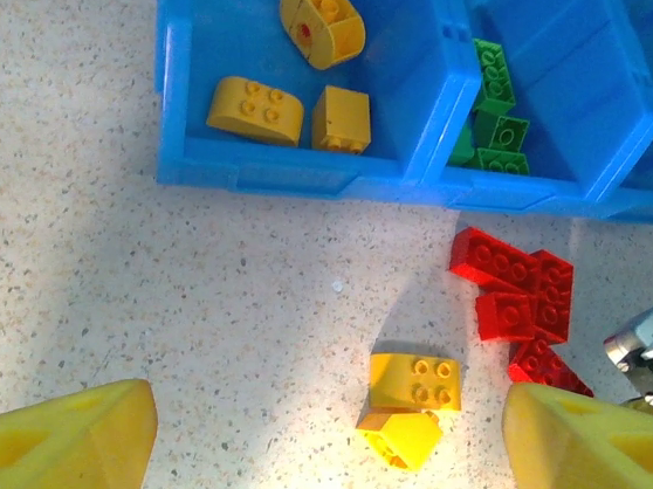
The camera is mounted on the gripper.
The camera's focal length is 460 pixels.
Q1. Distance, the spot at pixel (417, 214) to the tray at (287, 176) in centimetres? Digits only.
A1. 12.4

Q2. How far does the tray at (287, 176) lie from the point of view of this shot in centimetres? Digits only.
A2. 26.0

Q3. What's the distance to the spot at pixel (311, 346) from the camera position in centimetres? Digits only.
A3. 28.2

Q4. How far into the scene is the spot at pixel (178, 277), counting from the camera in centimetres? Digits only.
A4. 26.6

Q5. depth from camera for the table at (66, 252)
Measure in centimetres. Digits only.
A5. 24.9

